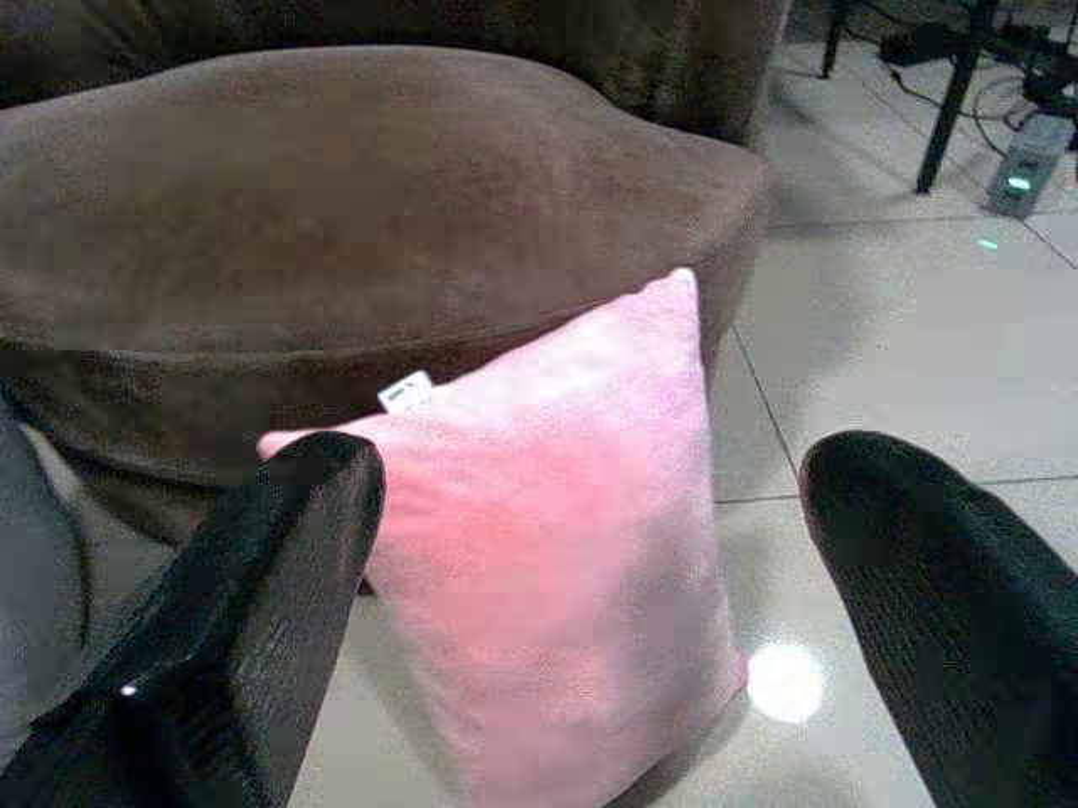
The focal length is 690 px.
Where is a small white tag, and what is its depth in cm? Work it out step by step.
Position in the image: (401, 396)
Edge pixels: (383, 408), (431, 381)
Apparent size = √((431 - 383)² + (408 - 381)²) = 55 px
True size ≈ 3.3 cm
Distance = focal length × true size / apparent size = 690 × 3.3 / 55 = 41.4 cm
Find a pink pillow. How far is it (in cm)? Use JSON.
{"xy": [544, 568], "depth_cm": 41.8}
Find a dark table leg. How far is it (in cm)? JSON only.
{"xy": [979, 32], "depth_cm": 107.5}
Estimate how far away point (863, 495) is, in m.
0.087
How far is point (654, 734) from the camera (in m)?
0.503
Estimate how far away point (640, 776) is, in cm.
52.7
